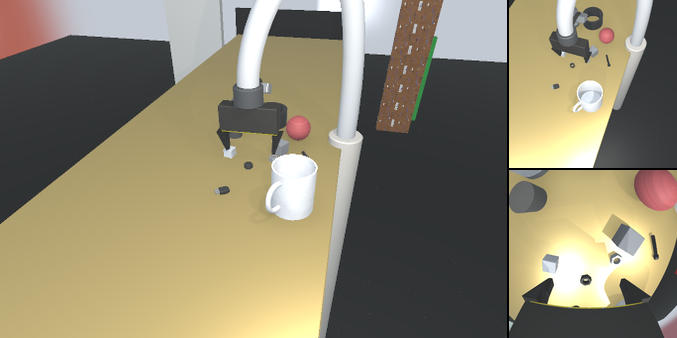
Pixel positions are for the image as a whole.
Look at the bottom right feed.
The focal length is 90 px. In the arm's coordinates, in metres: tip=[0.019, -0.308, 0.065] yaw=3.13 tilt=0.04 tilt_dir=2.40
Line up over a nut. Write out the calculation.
Nut: at (587, 281)
Going straight down, the gripper lands at: (586, 270)
Gap right in the picture ~ 0.001 m
Gap up in the picture ~ -0.026 m
Picture right, in the arm's axes = (cos(yaw), sin(yaw)) = (cos(3.13), sin(3.13)) = (-1.000, 0.012)
Picture up, in the arm's axes = (-sin(yaw), cos(yaw)) = (-0.012, -1.000)
Move = gap right * picture right + gap up * picture up = 0.001 * (-1.000, 0.012) + (-0.026) * (-0.012, -1.000) = (-0.001, 0.026) m
Target = tip + move = (0.019, -0.308) + (-0.001, 0.026) = (0.018, -0.282) m
Distance to move = sqrt((-0.001)**2 + 0.026**2) = 0.026 m
Lined up before the move (within 0.02 m)? 0.026 >= 0.02, so no
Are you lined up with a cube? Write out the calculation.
Cube: at (550, 263)
Going straight down, the gripper lands at: (586, 270)
Gap right in the picture ~ -0.056 m
Gap up in the picture ~ 0.027 m
Picture right, in the arm's axes = (cos(yaw), sin(yaw)) = (cos(3.13), sin(3.13)) = (-1.000, 0.012)
Picture up, in the arm's axes = (-sin(yaw), cos(yaw)) = (-0.012, -1.000)
Move = gap right * picture right + gap up * picture up = -0.056 * (-1.000, 0.012) + 0.027 * (-0.012, -1.000) = (0.056, -0.028) m
Target = tip + move = (0.019, -0.308) + (0.056, -0.028) = (0.075, -0.336) m
Distance to move = sqrt(0.056**2 + (-0.028)**2) = 0.063 m
Lined up (within 0.02 m)? 0.063 >= 0.02, so no
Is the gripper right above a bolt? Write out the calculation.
Bolt: at (655, 252)
Going straight down, the gripper lands at: (586, 270)
Gap right in the picture ~ 0.136 m
Gap up in the picture ~ 0.039 m
Picture right, in the arm's axes = (cos(yaw), sin(yaw)) = (cos(3.13), sin(3.13)) = (-1.000, 0.012)
Picture up, in the arm's axes = (-sin(yaw), cos(yaw)) = (-0.012, -1.000)
Move = gap right * picture right + gap up * picture up = 0.136 * (-1.000, 0.012) + 0.039 * (-0.012, -1.000) = (-0.136, -0.037) m
Target = tip + move = (0.019, -0.308) + (-0.136, -0.037) = (-0.117, -0.345) m
Distance to move = sqrt((-0.136)**2 + (-0.037)**2) = 0.141 m
Lined up (within 0.02 m)? 0.141 >= 0.02, so no
